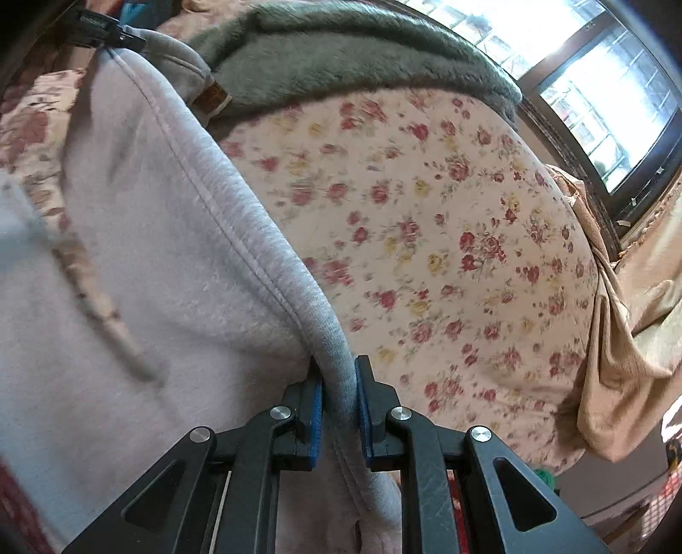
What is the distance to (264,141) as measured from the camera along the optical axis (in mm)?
347

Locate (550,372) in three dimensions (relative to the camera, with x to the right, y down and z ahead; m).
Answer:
(0.368, 0.137, 0.326)

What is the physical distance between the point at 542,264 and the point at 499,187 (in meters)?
0.131

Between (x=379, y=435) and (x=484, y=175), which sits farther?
(x=484, y=175)

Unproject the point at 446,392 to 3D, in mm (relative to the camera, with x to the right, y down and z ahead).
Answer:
(175, 157, 371)

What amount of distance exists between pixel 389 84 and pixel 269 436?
1.373 feet

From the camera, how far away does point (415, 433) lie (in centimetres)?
6.5

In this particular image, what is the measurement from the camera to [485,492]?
0.041m

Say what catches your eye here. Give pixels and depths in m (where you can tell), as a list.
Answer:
- light grey fleece pants (141, 273)
- floral bedspread (448, 239): 0.329 m

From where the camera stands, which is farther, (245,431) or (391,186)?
(391,186)

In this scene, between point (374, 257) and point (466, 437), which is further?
point (374, 257)

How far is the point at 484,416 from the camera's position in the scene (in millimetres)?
367

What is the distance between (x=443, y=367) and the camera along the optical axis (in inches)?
14.65

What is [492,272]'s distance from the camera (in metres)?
0.324

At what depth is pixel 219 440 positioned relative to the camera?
65mm

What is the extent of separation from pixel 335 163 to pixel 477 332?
1.056 feet

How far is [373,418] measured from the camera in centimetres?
7.4

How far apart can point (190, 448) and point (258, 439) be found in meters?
0.021
